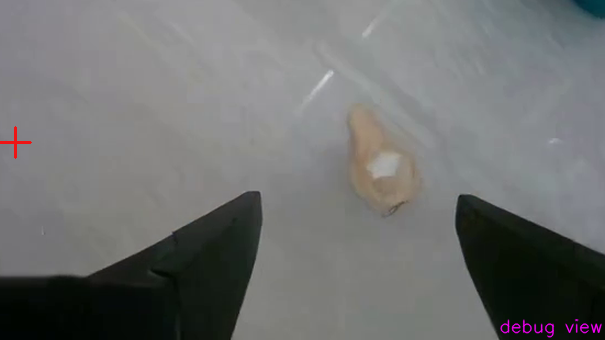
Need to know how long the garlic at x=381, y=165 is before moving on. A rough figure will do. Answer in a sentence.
I'd put the garlic at x=381, y=165 at 56 millimetres.
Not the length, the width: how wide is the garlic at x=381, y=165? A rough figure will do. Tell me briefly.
roughly 38 millimetres
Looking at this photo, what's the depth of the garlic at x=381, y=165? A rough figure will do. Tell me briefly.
Somewhere near 240 millimetres.
